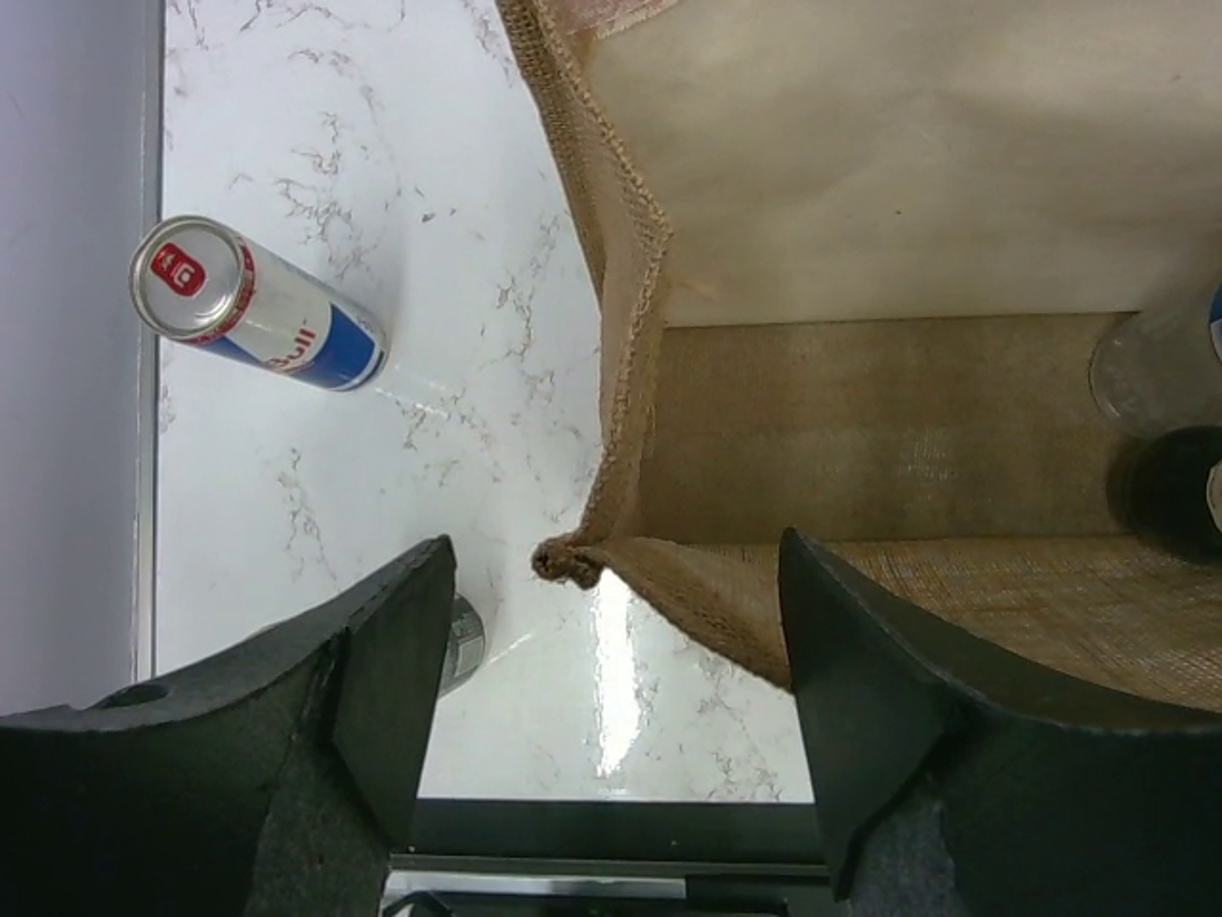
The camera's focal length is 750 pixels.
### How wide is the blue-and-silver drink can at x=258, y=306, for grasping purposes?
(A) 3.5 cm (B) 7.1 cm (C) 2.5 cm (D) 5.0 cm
(D) 5.0 cm

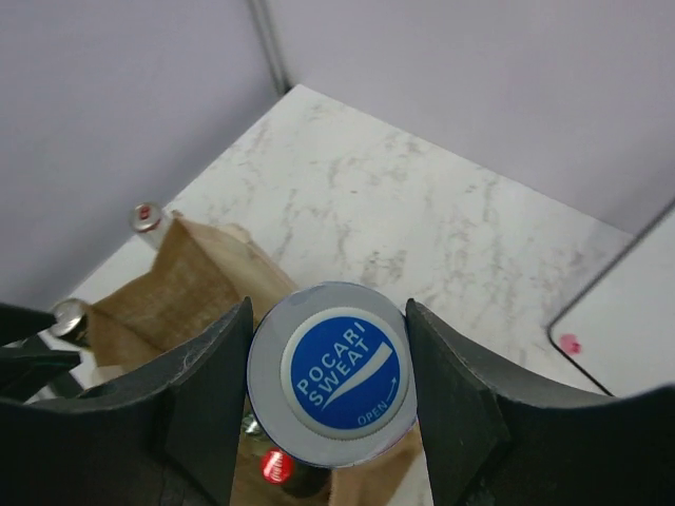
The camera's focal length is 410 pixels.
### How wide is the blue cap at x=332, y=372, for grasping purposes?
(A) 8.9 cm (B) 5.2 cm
(B) 5.2 cm

